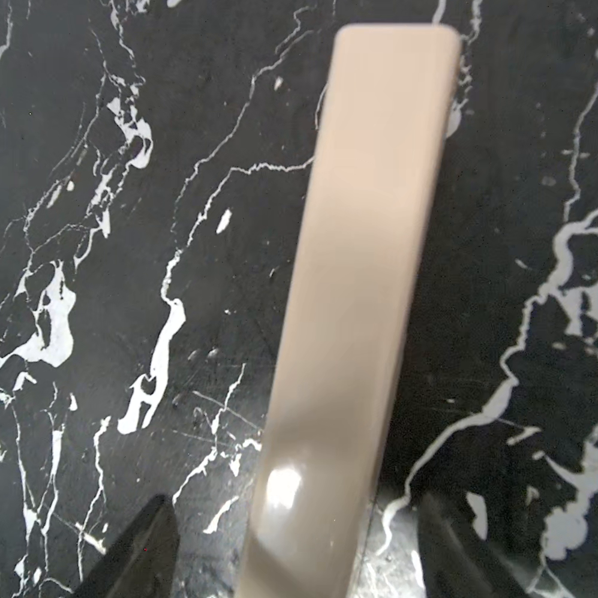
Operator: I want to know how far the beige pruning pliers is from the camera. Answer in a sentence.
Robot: It's about 3.4 inches away.
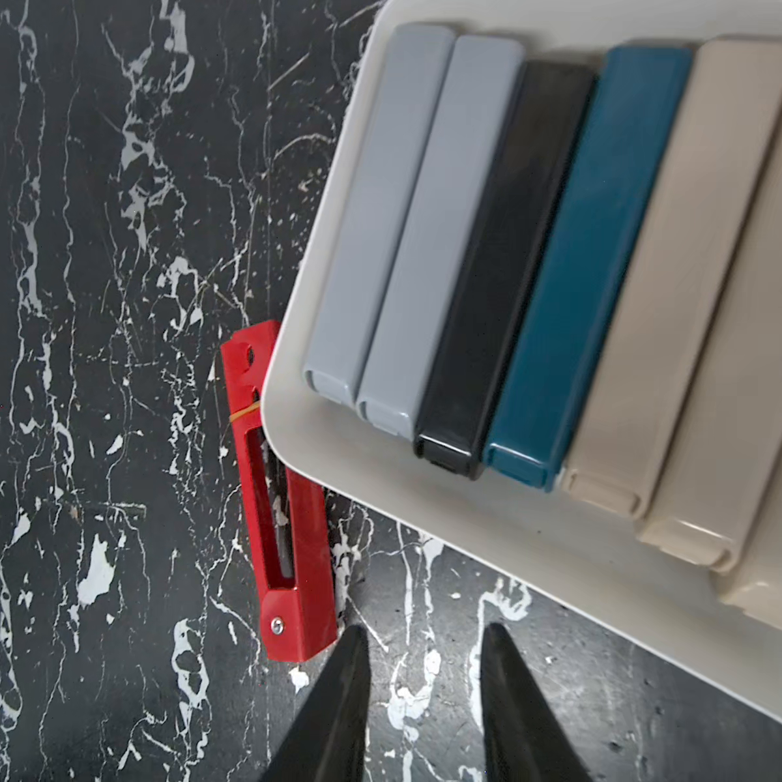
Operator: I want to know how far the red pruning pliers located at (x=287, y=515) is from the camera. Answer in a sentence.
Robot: It's about 8.0 inches away.
